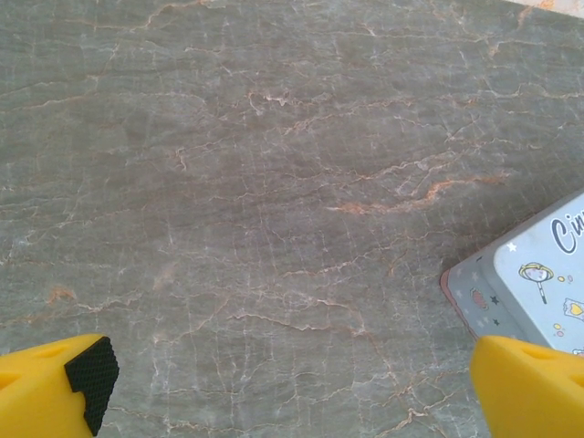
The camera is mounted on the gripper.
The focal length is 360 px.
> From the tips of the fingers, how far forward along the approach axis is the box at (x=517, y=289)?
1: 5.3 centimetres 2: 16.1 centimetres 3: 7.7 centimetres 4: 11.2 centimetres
4
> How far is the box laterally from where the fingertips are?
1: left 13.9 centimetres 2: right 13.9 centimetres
2
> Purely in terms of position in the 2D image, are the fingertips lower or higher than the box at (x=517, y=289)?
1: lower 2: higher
1
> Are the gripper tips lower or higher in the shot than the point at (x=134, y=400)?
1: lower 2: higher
2
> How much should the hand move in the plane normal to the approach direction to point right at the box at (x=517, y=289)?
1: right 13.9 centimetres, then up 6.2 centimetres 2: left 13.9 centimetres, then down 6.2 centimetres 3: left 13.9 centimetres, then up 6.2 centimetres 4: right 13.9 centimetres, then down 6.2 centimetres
4
